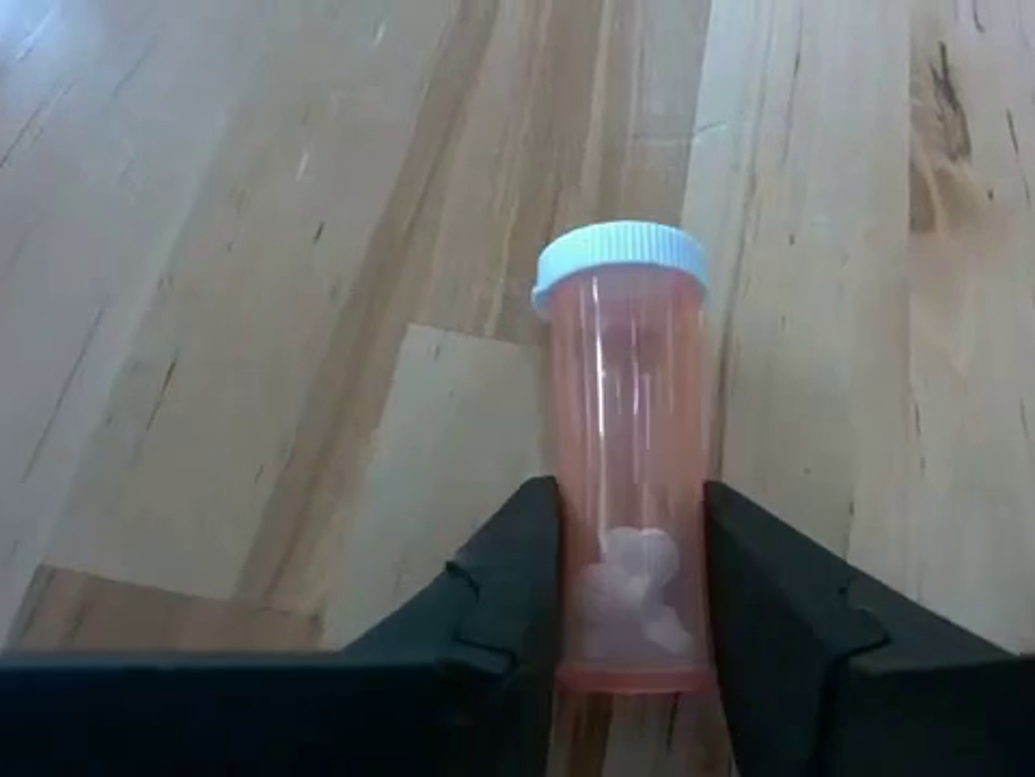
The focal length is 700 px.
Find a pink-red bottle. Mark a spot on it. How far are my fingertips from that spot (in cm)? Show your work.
Where the fingertips would meet: pixel (640, 516), depth ≈ 11.0 cm
Pink-red bottle: pixel (624, 389), depth ≈ 9.2 cm
Forward = object depth − fingertip depth = 9.2 − 11.0 = -1.8 cm
Right of the fingertips ≈ -0.4 cm
Down from the fingertips ≈ -2.0 cm
Straight-line distance = √(forward² + right² + down²) = √((-1.8)² + (-0.4)² + (-2.0)²) = 2.7 cm
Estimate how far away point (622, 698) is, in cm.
9.3
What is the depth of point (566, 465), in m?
0.095
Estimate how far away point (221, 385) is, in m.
0.106
